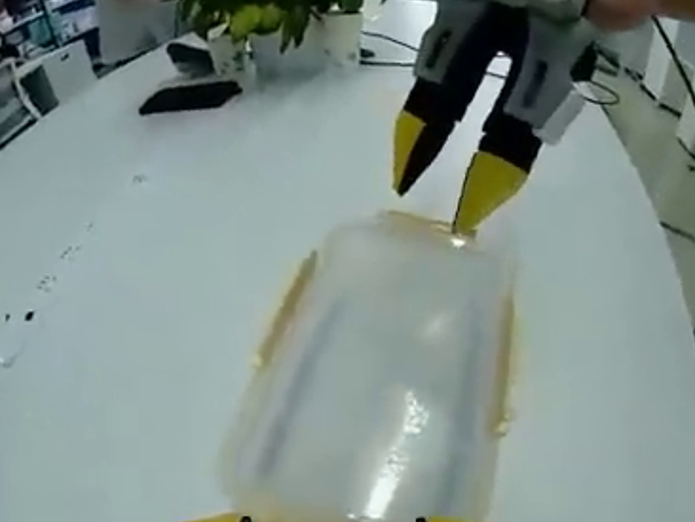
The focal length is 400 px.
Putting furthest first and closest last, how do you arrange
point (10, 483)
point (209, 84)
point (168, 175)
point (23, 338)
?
1. point (209, 84)
2. point (168, 175)
3. point (23, 338)
4. point (10, 483)

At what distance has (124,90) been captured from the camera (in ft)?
2.377

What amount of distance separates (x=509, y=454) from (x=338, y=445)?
0.334 ft

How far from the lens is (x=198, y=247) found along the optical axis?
0.329 metres

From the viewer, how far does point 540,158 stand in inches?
17.41

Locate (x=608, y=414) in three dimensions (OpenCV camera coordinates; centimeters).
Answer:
(17.8, 9.4, 21.3)

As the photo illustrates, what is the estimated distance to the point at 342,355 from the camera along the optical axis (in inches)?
9.89

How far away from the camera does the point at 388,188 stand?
0.382 m

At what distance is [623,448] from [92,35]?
4.775 metres

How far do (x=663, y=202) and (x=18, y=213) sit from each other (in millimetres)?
2825

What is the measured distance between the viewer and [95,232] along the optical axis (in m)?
0.357

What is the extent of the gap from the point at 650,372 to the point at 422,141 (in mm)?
238

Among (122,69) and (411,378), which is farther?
(122,69)

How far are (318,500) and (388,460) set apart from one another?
0.045 meters

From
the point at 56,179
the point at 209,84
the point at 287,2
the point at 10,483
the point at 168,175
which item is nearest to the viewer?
the point at 10,483

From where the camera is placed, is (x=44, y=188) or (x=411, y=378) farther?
(x=44, y=188)

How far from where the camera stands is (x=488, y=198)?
0.189m

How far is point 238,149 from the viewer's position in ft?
1.483

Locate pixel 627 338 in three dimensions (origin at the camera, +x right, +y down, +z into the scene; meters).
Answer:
(0.222, 0.050, 0.256)

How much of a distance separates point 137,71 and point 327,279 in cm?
89.3

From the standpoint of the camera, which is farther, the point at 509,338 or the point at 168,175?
the point at 168,175

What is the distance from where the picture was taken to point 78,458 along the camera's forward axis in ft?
0.636

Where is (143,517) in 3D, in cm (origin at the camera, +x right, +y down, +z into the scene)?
(-11.7, 14.1, 17.2)
